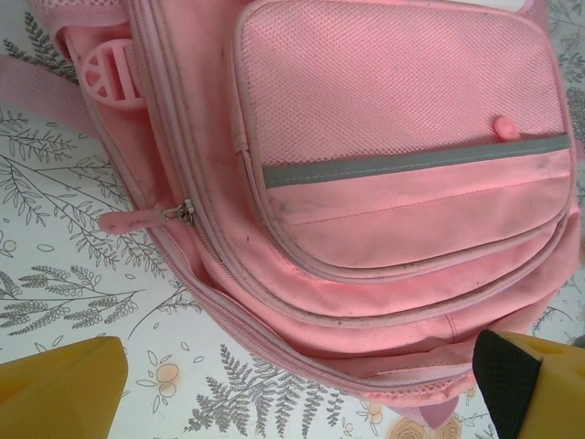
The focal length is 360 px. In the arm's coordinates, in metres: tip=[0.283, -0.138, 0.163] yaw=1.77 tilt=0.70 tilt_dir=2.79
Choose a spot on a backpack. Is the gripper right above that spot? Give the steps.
Backpack: at (348, 169)
Spot straight below the gripper: (229, 313)
Error right in the picture ≈ 0.052 m
Error up in the picture ≈ 0.068 m
Picture right, in the arm's axes = (cos(yaw), sin(yaw)) = (cos(1.77), sin(1.77)) = (-0.198, 0.980)
Picture up, in the arm's axes = (-sin(yaw), cos(yaw)) = (-0.980, -0.198)
Move = error right × picture right + error up × picture up = 0.052 × (-0.198, 0.980) + 0.068 × (-0.980, -0.198) = (-0.077, 0.037) m
New position = tip + move = (0.283, -0.138) + (-0.077, 0.037) = (0.206, -0.101) m
Distance to move = √((-0.077)² + 0.037²) = 0.085 m
Lined up (within 0.02 m)? 0.085 ≥ 0.02, so no
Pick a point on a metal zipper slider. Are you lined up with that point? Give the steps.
Metal zipper slider: at (151, 215)
Spot straight below the gripper: (229, 313)
Error right in the picture ≈ -0.037 m
Error up in the picture ≈ 0.046 m
Picture right, in the arm's axes = (cos(yaw), sin(yaw)) = (cos(1.77), sin(1.77)) = (-0.198, 0.980)
Picture up, in the arm's axes = (-sin(yaw), cos(yaw)) = (-0.980, -0.198)
Move = error right × picture right + error up × picture up = -0.037 × (-0.198, 0.980) + 0.046 × (-0.980, -0.198) = (-0.038, -0.045) m
New position = tip + move = (0.283, -0.138) + (-0.038, -0.045) = (0.245, -0.183) m
Distance to move = √((-0.038)² + (-0.045)²) = 0.059 m
Lined up (within 0.02 m)? 0.059 ≥ 0.02, so no
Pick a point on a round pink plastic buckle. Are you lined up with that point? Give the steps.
Round pink plastic buckle: at (108, 81)
Spot straight below the gripper: (229, 313)
Error right in the picture ≈ -0.058 m
Error up in the picture ≈ 0.110 m
Picture right, in the arm's axes = (cos(yaw), sin(yaw)) = (cos(1.77), sin(1.77)) = (-0.198, 0.980)
Picture up, in the arm's axes = (-sin(yaw), cos(yaw)) = (-0.980, -0.198)
Move = error right × picture right + error up × picture up = -0.058 × (-0.198, 0.980) + 0.110 × (-0.980, -0.198) = (-0.096, -0.079) m
New position = tip + move = (0.283, -0.138) + (-0.096, -0.079) = (0.187, -0.217) m
Distance to move = √((-0.096)² + (-0.079)²) = 0.124 m
Lined up (within 0.02 m)? 0.124 ≥ 0.02, so no
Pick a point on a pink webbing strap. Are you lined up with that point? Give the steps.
Pink webbing strap: at (31, 87)
Spot straight below the gripper: (229, 313)
Error right in the picture ≈ -0.103 m
Error up in the picture ≈ 0.127 m
Picture right, in the arm's axes = (cos(yaw), sin(yaw)) = (cos(1.77), sin(1.77)) = (-0.198, 0.980)
Picture up, in the arm's axes = (-sin(yaw), cos(yaw)) = (-0.980, -0.198)
Move = error right × picture right + error up × picture up = -0.103 × (-0.198, 0.980) + 0.127 × (-0.980, -0.198) = (-0.104, -0.126) m
New position = tip + move = (0.283, -0.138) + (-0.104, -0.126) = (0.179, -0.264) m
Distance to move = √((-0.104)² + (-0.126)²) = 0.163 m
Lined up (within 0.02 m)? 0.163 ≥ 0.02, so no
